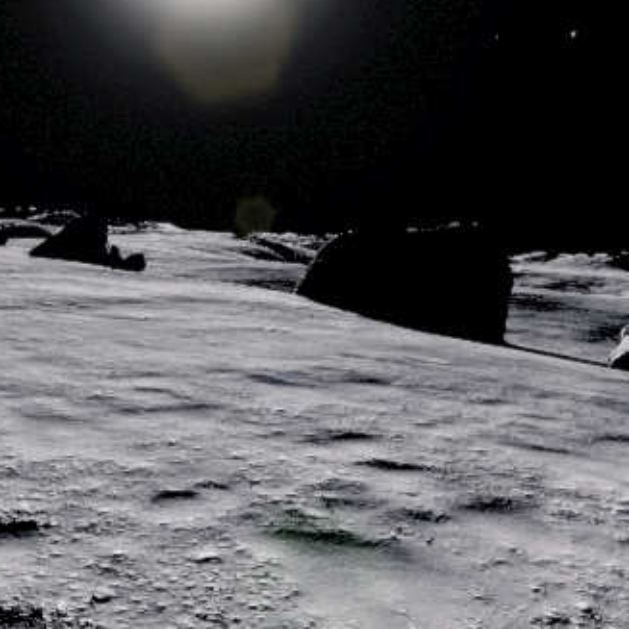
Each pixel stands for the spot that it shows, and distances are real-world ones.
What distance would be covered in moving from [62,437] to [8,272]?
95.5 feet

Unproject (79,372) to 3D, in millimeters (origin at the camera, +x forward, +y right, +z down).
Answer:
(9800, -3849, 951)

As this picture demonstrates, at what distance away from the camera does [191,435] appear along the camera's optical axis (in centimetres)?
686

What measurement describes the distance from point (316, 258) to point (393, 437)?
3065 cm

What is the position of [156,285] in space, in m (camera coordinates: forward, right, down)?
(30.41, -8.01, -1.43)

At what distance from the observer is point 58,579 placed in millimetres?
3608

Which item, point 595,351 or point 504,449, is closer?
point 504,449

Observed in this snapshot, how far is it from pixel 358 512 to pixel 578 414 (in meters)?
6.29

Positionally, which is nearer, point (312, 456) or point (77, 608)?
point (77, 608)

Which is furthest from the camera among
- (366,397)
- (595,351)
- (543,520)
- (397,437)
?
(595,351)

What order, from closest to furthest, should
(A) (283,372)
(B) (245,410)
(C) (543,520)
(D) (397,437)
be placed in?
1. (C) (543,520)
2. (D) (397,437)
3. (B) (245,410)
4. (A) (283,372)

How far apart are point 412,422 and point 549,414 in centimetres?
274

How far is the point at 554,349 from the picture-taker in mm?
55605

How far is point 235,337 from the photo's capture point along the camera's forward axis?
49.9ft

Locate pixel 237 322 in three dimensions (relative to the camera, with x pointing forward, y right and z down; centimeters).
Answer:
(1829, -235, 24)

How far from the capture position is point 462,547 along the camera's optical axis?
4668 millimetres

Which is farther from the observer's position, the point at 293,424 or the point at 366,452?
the point at 293,424

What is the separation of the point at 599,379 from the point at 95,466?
12560 millimetres

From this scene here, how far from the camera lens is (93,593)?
3517mm

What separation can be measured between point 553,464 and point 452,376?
568cm

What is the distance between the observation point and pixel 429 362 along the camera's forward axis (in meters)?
14.2

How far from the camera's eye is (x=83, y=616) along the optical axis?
10.8 ft

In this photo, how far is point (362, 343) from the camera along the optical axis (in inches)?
636
